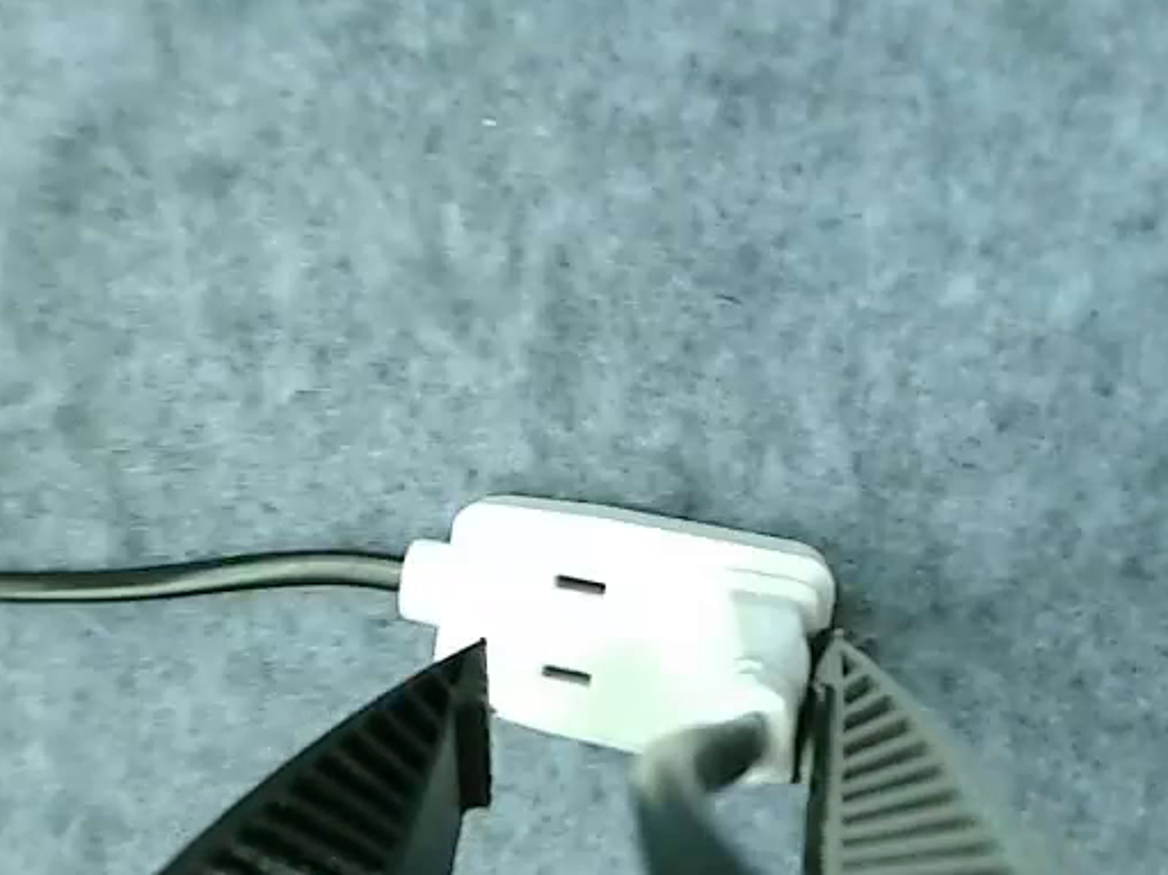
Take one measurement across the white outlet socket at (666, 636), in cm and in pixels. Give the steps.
True size ≈ 5.7 cm
Edge pixels: (405, 573), (808, 670)
Size in pixels = √((808 − 405)² + (670 − 573)²) = 415 px
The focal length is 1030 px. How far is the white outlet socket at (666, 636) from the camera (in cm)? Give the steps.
Distance = focal length × true size ÷ size in pixels = 1030 × 5.7 ÷ 415 = 14.1 cm
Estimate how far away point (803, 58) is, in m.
0.13
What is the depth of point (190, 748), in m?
0.17
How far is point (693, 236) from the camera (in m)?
0.14
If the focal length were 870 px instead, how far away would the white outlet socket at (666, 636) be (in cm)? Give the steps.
Distance = focal length × true size ÷ size in pixels = 870 × 5.7 ÷ 415 = 11.9 cm
